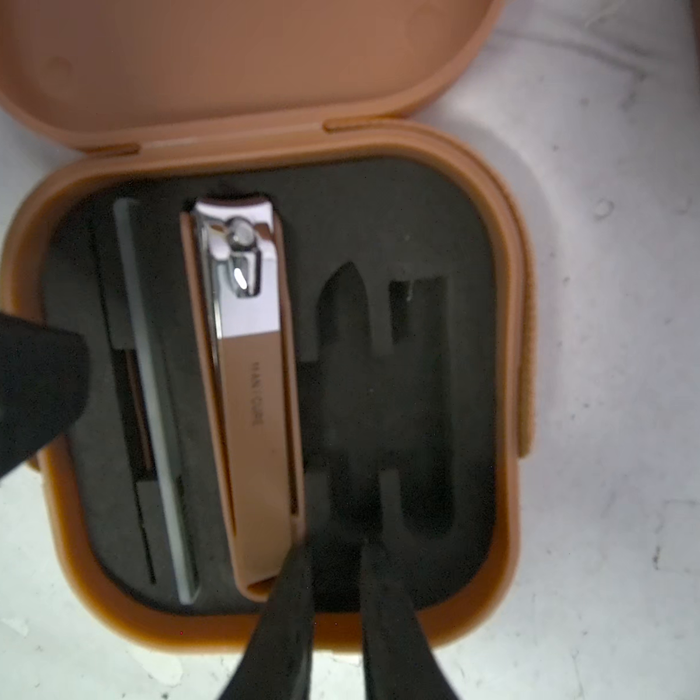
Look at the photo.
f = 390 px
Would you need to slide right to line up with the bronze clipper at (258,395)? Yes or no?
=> No.
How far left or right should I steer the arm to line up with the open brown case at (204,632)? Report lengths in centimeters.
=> 3.2 centimeters to the left.
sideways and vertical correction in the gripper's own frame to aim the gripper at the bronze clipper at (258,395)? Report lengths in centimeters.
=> It's 1.6 centimeters to the left and 4.1 centimeters up in the gripper's frame.
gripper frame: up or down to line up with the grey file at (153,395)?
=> In gripper coordinates, pointing straight at the grey file at (153,395) requires the gripper to move up.
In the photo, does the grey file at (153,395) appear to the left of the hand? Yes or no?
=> Yes.
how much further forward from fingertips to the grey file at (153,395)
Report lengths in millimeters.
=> The grey file at (153,395): 11 millimeters.
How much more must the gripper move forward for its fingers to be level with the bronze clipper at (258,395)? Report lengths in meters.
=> Approx. 0.007 meters.
